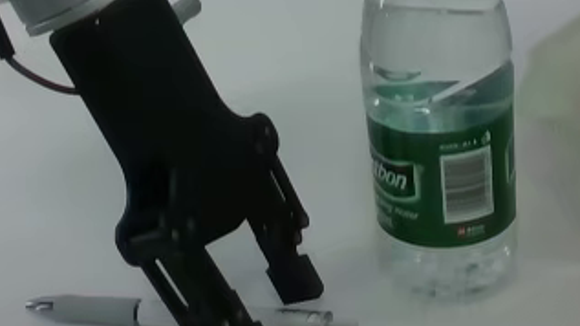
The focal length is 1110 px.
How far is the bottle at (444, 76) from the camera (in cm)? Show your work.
Actual span: about 5.7 cm
Opposite edges: (363, 78), (513, 75)
Apparent span = sqrt((513 - 363)^2 + (78 - 75)^2) = 150 px
Depth = focal length * actual span / apparent span = 1110 * 5.7 / 150 = 42.2 cm
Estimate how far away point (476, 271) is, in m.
0.456
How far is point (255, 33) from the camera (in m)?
0.766
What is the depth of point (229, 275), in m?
0.505
